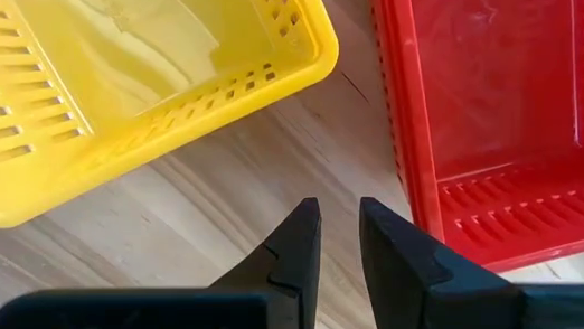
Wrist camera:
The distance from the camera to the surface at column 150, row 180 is 18.0 cm.
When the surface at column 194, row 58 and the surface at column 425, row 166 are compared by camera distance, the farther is the surface at column 194, row 58.
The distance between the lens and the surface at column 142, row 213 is 18.4 cm.
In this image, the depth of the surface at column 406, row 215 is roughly 19.3 cm.
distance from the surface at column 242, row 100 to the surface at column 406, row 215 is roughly 12.6 cm
